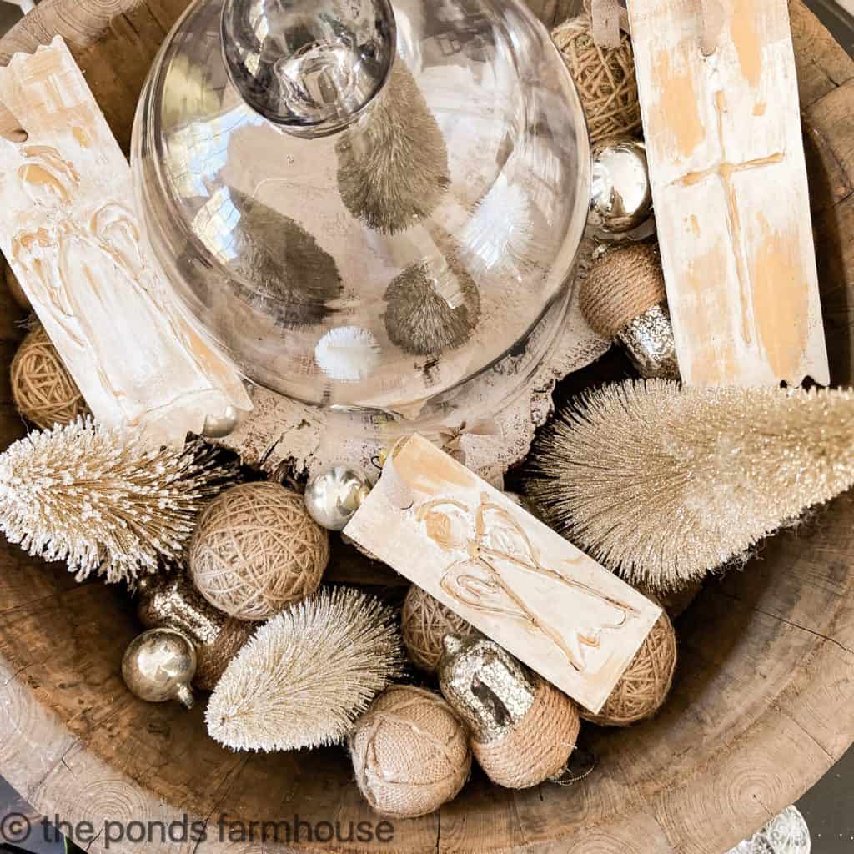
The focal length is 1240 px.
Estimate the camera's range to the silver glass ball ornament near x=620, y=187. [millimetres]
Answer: 649 millimetres.
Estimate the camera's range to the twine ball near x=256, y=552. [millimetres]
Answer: 628 millimetres.
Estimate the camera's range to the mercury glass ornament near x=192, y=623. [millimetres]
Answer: 667 millimetres.
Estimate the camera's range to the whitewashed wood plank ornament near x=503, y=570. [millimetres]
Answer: 630 millimetres.
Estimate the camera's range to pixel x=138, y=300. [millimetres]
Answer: 670 millimetres.
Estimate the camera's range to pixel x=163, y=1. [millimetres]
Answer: 675 millimetres.
